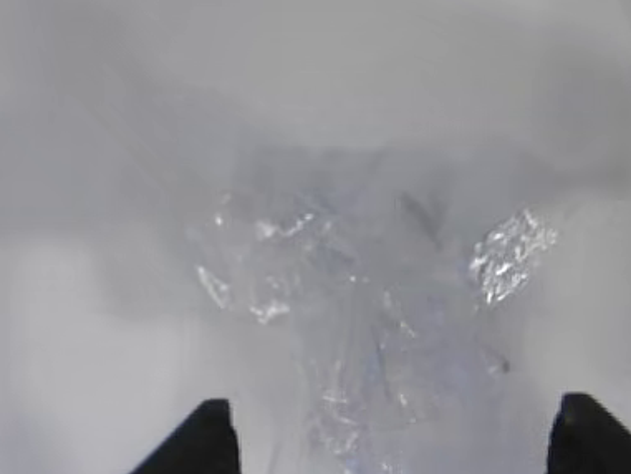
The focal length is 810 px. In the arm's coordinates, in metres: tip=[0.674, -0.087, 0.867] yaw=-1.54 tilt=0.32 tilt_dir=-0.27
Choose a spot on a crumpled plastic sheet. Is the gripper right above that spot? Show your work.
Crumpled plastic sheet: pixel (355, 382)
Going straight down, the gripper lands at: (357, 320)
Gap right in the image ≈ -0.001 m
Gap up in the image ≈ -0.015 m
Image right, in the arm's axes = (cos(yaw), sin(yaw)) = (cos(-1.54), sin(-1.54)) = (0.031, -1.000)
Image up, in the arm's axes = (-sin(yaw), cos(yaw)) = (1.000, 0.031)
Move = gap right × image right + gap up × image up = -0.001 × (0.031, -1.000) + (-0.015) × (1.000, 0.031) = (-0.015, 0.001) m
Target = tip + move = (0.674, -0.087) + (-0.015, 0.001) = (0.659, -0.086) m
Length of the move = √((-0.015)² + 0.001²) = 0.015 m
Lined up (within 0.02 m)? 0.015 < 0.02, so yes
